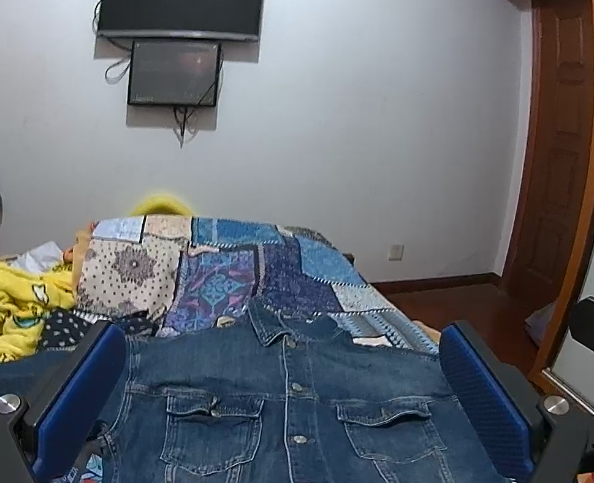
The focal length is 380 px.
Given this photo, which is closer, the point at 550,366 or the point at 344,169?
the point at 550,366

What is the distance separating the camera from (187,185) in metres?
1.633

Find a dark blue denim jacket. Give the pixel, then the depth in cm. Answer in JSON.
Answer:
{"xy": [282, 442], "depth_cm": 40.0}

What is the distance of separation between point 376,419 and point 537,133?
2.164 meters

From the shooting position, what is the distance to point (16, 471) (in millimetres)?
46

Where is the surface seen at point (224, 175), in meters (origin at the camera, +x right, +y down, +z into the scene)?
(-0.327, -0.299, 1.666)

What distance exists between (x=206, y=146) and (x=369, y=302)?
1079 mm

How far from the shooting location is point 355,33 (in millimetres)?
1601

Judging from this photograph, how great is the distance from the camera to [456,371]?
9.8cm

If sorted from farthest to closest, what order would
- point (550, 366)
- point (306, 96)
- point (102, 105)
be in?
point (306, 96), point (102, 105), point (550, 366)

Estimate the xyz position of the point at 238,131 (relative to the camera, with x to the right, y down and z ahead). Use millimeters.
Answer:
(-259, -488, 1616)

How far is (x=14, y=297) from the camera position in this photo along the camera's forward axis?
1.715 ft

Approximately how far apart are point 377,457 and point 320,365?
0.206 m

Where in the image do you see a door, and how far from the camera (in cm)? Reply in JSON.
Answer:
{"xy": [558, 164], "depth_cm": 175.6}

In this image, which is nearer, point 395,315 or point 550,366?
point 395,315

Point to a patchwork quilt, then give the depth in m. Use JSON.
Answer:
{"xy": [220, 269], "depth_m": 0.848}

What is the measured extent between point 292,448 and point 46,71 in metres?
1.719

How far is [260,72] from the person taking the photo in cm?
155.0

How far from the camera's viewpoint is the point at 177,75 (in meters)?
1.396

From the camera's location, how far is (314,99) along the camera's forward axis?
1.659m
